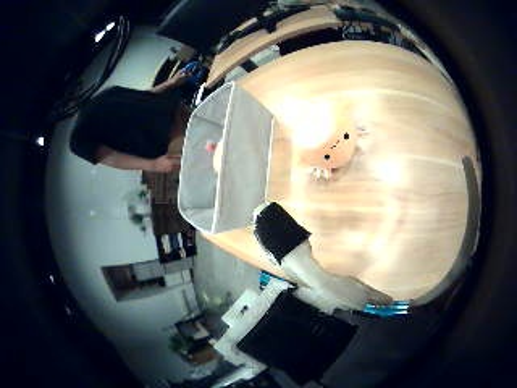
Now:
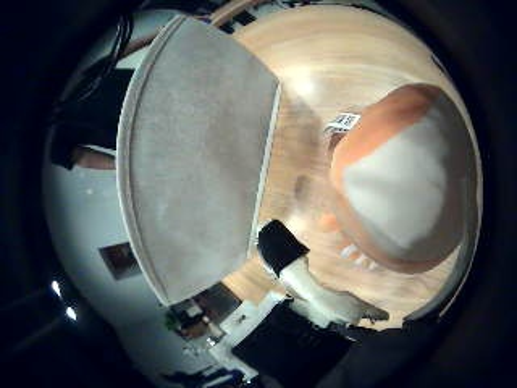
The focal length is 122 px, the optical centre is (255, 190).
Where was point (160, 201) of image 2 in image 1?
[235, 153]
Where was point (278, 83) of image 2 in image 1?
[272, 115]
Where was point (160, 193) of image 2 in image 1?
[235, 150]
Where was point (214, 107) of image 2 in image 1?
[251, 126]
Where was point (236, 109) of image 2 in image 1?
[257, 127]
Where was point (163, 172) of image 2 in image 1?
[237, 143]
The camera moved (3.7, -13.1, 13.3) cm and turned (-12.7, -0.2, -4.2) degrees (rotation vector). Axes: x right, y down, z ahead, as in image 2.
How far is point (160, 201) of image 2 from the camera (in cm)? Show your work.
Match in image 1: (235, 153)
Lens distortion: too large to triangulate
Depth by eye ≈ 7.5 cm
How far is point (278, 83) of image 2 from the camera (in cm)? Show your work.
Match in image 1: (272, 115)
Lens distortion: too large to triangulate
Depth by eye ≈ 13.4 cm
